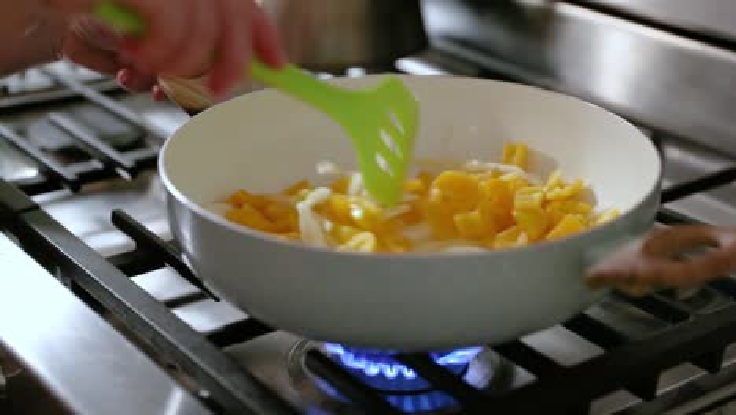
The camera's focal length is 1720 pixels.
The pan rim near x=419, y=255 closer than 45 centimetres to the lens?

nope

The spatula head near x=384, y=137 and the spot at x=283, y=255: which of them is farther from the lens?

the spatula head near x=384, y=137

Quick one: the spot at x=371, y=264 or the spot at x=36, y=118, which is farther out from the camera?

the spot at x=36, y=118

